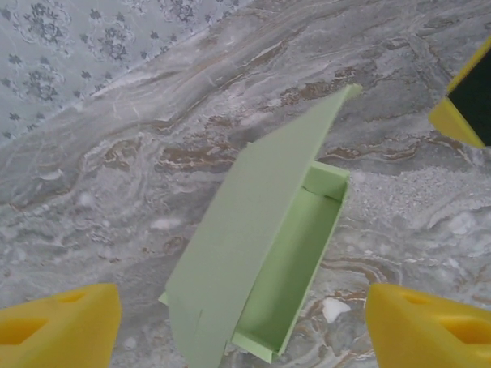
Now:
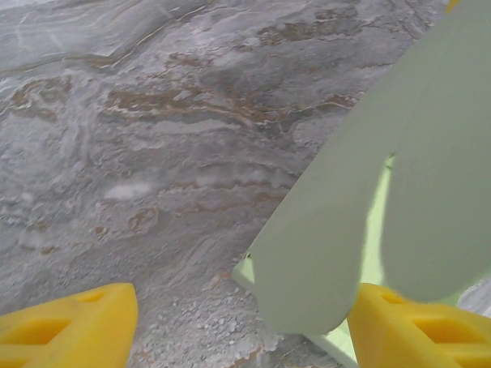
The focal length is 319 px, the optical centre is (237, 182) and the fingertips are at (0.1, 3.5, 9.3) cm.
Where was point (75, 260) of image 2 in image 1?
[128, 269]
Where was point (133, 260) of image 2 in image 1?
[162, 273]
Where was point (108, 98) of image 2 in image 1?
[162, 153]
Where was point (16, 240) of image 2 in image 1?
[97, 251]
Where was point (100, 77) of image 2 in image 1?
[160, 137]
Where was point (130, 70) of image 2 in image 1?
[180, 131]
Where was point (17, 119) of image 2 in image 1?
[106, 169]
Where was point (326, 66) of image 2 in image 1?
[335, 121]
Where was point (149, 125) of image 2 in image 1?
[187, 174]
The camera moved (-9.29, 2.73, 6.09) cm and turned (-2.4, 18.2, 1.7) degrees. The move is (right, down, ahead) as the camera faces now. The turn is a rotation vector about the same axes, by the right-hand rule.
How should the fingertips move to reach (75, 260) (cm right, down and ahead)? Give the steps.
Match in image 1: (128, 269)
Lens distortion: small
With the camera's turn undone = (128, 269) rotated by (2.4, -18.2, -1.7) degrees = (2, 275)
Disparity in x = 2 - 75 = -73 px
Pixels from centre = 2 - 237 = -235 px
Depth = (focal length × move right - pixels from centre × move ahead) / disparity = (319 × (-9.29) - (-235) × 6.09) / (-73) = (-2963.51 - (-1431.15)) / (-73) = -1532.36 / (-73) = 21.0 cm
Right of the camera = (x - centre x) × depth / focal length = (75 - 237) × 21.0 / 319 = -10.7 cm
Down from the camera = (y - centre y) × depth / focal length = (260 - 182) × 21.0 / 319 = 5.1 cm
From the fingertips = (right, down, depth) - fingertips = (-10.7, 5.1, 21.0) - (0.1, 3.5, 9.3) = (-10.8, 1.6, 11.7) cm
If I closed now, would that point be between the fingertips? no
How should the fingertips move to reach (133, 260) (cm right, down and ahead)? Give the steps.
Match in image 1: (162, 273)
Lens distortion: small
With the camera's turn undone = (162, 273) rotated by (2.4, -18.2, -1.7) degrees = (47, 274)
Disparity in x = 47 - 133 = -86 px
Pixels from centre = 47 - 237 = -190 px
Depth = (focal length × move right - pixels from centre × move ahead) / disparity = (319 × (-9.29) - (-190) × 6.09) / (-86) = (-2963.51 - (-1157.1)) / (-86) = -1806.41 / (-86) = 21.0 cm
Right of the camera = (x - centre x) × depth / focal length = (133 - 237) × 21.0 / 319 = -6.8 cm
Down from the camera = (y - centre y) × depth / focal length = (260 - 182) × 21.0 / 319 = 5.1 cm
From the fingertips = (right, down, depth) - fingertips = (-6.8, 5.1, 21.0) - (0.1, 3.5, 9.3) = (-6.9, 1.6, 11.7) cm
If I closed now, would that point be between the fingertips? no
